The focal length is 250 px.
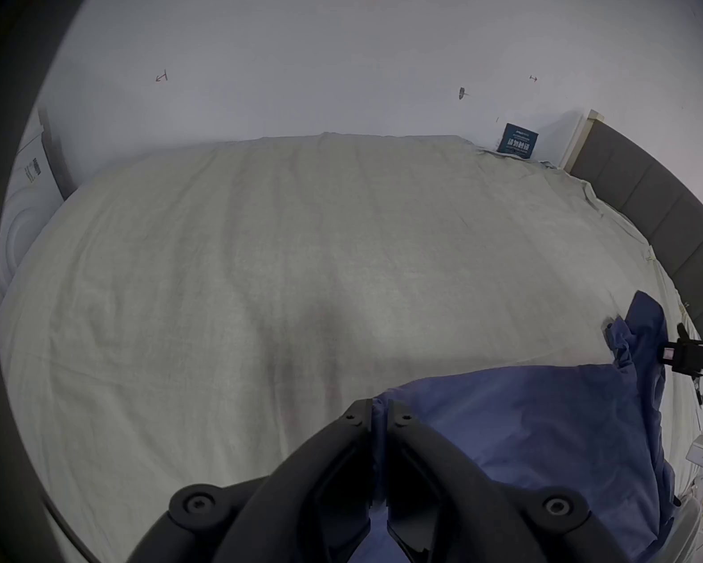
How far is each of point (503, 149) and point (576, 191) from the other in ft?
1.099

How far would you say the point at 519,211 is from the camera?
445mm

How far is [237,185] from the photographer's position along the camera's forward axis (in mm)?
440

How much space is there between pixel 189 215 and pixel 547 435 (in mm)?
582

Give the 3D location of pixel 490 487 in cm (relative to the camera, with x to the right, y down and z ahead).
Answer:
(3.5, 5.4, 4.4)

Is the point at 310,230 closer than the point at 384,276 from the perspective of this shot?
No

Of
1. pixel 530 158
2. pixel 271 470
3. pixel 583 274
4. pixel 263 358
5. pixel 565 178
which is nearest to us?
pixel 271 470

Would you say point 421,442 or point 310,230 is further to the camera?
point 310,230

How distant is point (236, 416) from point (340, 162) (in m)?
0.506

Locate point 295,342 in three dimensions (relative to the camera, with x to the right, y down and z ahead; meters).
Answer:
(-0.057, 0.060, 0.244)

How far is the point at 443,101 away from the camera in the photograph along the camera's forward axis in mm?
666

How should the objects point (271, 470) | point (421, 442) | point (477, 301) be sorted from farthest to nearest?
point (477, 301) > point (271, 470) > point (421, 442)

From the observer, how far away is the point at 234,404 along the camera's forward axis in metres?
0.201

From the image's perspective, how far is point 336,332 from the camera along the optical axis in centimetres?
25.4

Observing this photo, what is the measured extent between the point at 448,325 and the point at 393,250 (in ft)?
0.417

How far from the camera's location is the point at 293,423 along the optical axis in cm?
19.6

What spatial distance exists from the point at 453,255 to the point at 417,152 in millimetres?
411

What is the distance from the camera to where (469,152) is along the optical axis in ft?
2.175

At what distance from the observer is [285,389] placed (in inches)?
8.43

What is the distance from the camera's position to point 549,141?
73.6 centimetres

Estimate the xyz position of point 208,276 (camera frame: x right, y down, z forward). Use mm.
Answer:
(-182, -8, 291)

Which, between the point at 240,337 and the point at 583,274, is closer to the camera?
the point at 240,337

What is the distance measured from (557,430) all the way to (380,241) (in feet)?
1.053
